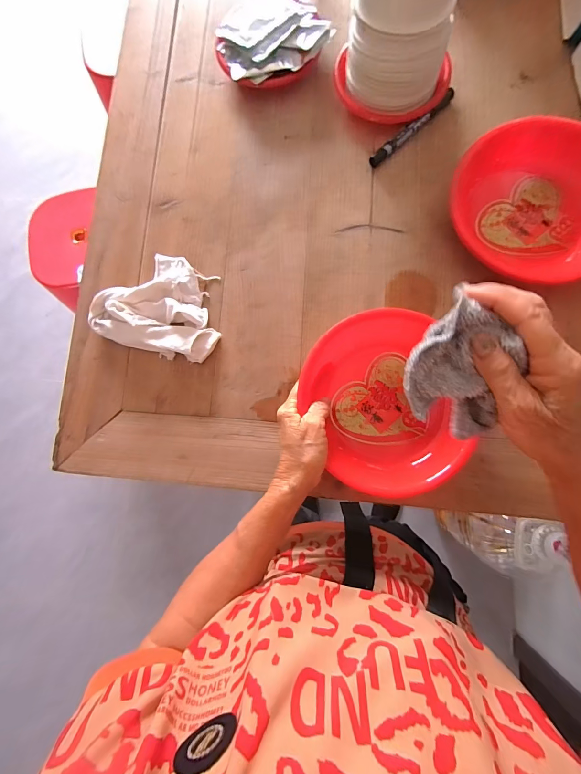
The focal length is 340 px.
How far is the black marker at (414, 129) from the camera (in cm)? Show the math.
Opposite edges: (369, 165), (454, 91)
Actual size across the view ~ 14.3 cm
Apparent size = sqrt((454 - 369)**2 + (165 - 91)**2) = 113 px
Depth = focal length * actual size / apparent size = 340 * 14.3 / 113 = 43.0 cm
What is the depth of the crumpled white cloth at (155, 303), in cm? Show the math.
Opposite edges: (88, 312), (208, 312)
Actual size across the view ~ 15.0 cm
Apparent size = 208 - 88 = 120 px
Depth = focal length * actual size / apparent size = 340 * 15.0 / 120 = 42.5 cm
